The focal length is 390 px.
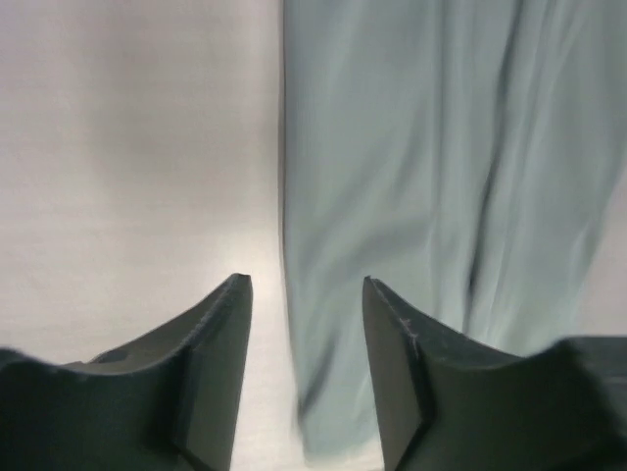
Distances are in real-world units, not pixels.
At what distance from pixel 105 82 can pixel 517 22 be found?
8.51 inches

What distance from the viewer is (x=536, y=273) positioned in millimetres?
263

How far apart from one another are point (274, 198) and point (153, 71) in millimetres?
86

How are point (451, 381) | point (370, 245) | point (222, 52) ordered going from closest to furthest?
point (451, 381)
point (222, 52)
point (370, 245)

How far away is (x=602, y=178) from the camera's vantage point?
0.828ft

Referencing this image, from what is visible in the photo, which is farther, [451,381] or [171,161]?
[171,161]

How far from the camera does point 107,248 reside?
0.203m

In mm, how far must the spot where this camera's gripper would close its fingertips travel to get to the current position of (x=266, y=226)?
78

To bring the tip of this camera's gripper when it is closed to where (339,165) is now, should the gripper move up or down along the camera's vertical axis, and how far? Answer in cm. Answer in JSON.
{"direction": "up", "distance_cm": 5.9}

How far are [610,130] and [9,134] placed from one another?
13.23 inches

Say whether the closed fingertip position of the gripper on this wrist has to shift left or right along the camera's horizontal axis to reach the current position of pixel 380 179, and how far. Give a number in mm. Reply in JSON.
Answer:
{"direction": "right", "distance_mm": 41}

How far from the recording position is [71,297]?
0.678ft

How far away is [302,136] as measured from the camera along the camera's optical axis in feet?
0.679

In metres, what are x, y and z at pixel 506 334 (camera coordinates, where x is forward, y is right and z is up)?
(0.290, 0.145, -0.073)

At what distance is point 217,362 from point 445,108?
184 mm

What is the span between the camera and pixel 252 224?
0.712 ft

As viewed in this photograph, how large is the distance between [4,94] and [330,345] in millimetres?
220

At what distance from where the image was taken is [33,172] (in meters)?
0.182

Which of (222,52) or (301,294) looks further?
(301,294)

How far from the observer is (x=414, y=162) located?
0.220m

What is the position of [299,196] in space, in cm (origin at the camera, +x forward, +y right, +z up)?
(21.8, -0.9, 2.3)

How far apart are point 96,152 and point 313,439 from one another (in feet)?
0.784

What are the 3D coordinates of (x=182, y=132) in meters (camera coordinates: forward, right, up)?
(0.192, -0.066, 0.052)

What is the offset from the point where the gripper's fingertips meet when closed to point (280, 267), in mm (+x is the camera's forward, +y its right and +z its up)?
(81, -17, 1)

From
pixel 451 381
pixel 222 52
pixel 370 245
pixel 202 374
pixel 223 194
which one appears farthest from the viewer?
pixel 370 245

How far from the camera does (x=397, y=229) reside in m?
0.231

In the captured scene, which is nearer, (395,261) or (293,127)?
(293,127)
